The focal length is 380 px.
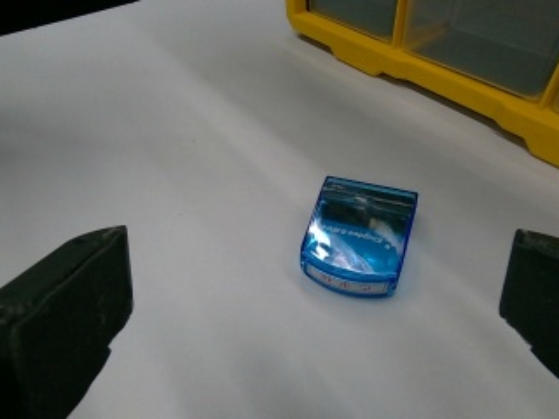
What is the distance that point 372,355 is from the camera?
161 mm

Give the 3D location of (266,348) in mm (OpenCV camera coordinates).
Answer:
(-6, 61, 167)

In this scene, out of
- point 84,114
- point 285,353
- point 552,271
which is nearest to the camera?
point 552,271

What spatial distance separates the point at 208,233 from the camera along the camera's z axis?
217 mm

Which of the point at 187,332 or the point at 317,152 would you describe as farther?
the point at 317,152

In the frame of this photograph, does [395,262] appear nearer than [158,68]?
Yes

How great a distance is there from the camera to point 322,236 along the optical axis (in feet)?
0.602

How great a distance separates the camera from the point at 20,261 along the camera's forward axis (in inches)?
8.37

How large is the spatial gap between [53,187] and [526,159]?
1.018ft

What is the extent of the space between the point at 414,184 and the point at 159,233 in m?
0.155

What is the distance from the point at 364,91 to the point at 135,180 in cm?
19.1

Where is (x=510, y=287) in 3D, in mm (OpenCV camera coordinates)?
(55, 19, 90)

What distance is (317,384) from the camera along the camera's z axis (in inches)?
6.09

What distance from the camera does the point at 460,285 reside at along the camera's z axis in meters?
0.181

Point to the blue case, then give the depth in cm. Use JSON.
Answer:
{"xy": [360, 236], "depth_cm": 18.1}

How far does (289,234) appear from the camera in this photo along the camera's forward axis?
0.692 feet

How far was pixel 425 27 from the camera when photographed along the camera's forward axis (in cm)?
27.3

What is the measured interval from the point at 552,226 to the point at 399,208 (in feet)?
0.285
